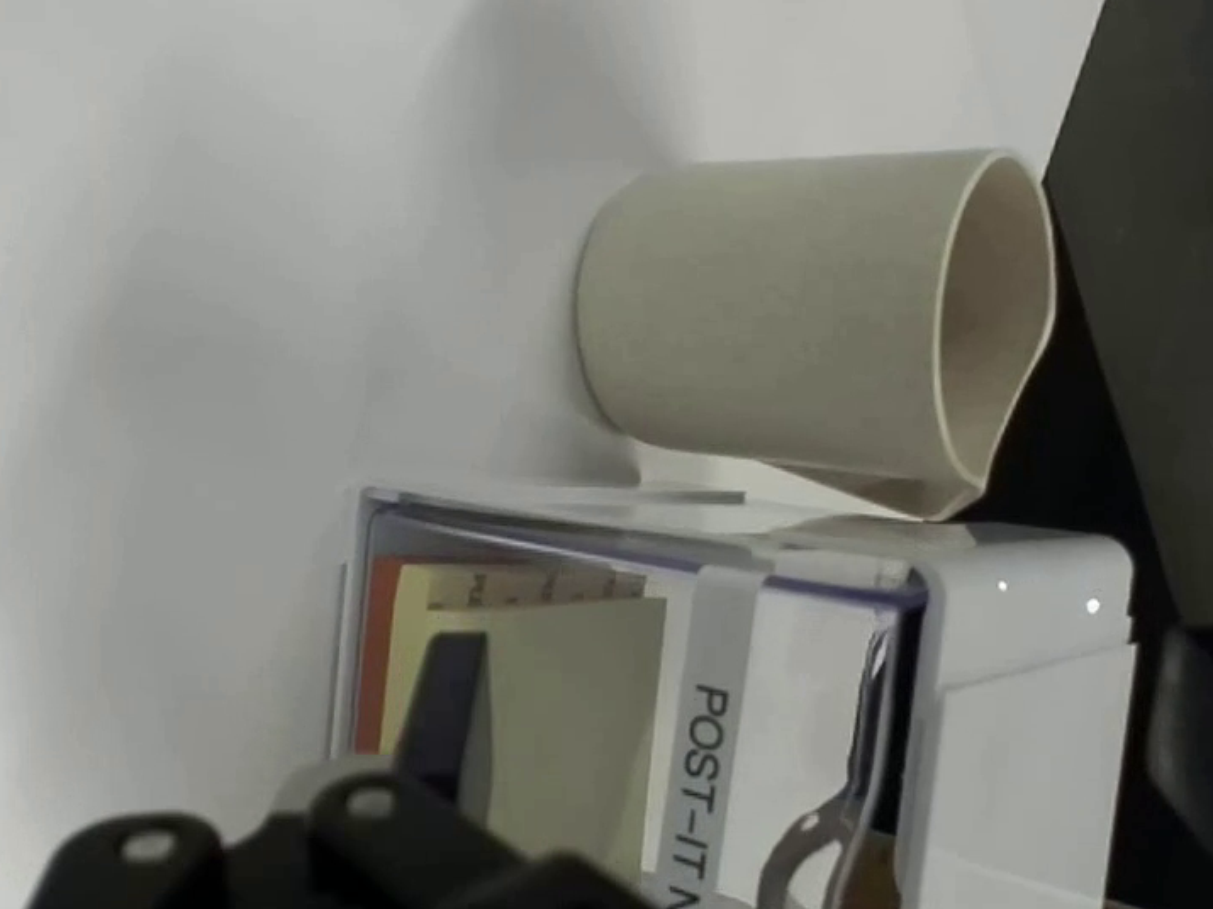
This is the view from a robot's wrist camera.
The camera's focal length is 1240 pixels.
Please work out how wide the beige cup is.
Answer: about 8cm
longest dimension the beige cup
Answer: about 12cm
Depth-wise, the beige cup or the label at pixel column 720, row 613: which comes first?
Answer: the label
